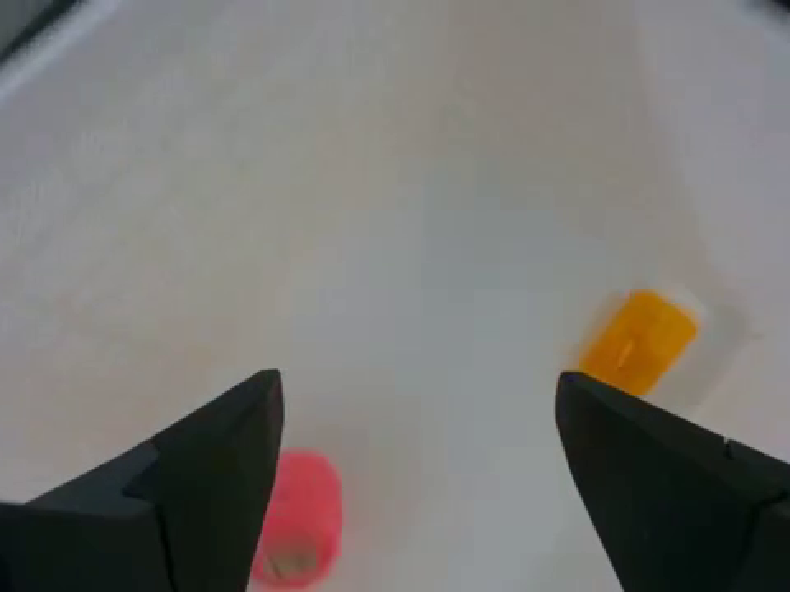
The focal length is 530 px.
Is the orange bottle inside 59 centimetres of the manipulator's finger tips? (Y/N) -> Y
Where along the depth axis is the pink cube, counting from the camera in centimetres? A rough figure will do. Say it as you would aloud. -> thirty-three centimetres
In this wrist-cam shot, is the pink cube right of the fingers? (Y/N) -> N
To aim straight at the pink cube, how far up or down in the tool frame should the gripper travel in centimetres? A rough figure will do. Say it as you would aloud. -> down: eighteen centimetres
